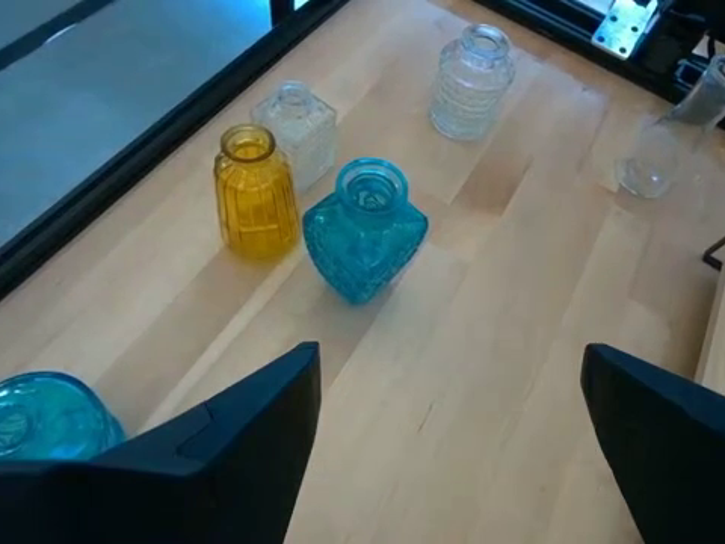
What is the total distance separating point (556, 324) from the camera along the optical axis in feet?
1.384

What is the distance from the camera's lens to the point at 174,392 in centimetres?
36.8

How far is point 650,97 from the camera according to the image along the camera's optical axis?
1.916 ft

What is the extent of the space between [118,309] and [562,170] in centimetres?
44.2

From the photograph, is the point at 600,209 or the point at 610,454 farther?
the point at 600,209

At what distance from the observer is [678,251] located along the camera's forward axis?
474 millimetres

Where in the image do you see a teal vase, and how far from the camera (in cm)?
[364, 228], 32.7 cm

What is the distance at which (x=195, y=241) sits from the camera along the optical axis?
16.82 inches

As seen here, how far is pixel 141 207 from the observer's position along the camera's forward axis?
437mm

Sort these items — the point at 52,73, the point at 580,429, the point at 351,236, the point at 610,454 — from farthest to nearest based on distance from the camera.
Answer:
the point at 52,73
the point at 580,429
the point at 351,236
the point at 610,454

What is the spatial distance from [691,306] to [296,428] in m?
0.485

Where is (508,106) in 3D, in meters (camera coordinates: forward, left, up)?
(0.547, -0.167, 0.189)

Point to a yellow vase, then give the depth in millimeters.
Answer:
(257, 191), 360 millimeters

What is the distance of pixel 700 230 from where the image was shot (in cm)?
49.0

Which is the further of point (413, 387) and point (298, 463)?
point (413, 387)

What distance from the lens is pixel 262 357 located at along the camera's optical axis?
38.5cm

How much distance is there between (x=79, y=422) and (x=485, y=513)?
268 millimetres

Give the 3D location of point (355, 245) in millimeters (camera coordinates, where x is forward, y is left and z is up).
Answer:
(333, 4, 18)

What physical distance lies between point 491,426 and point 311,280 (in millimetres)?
189
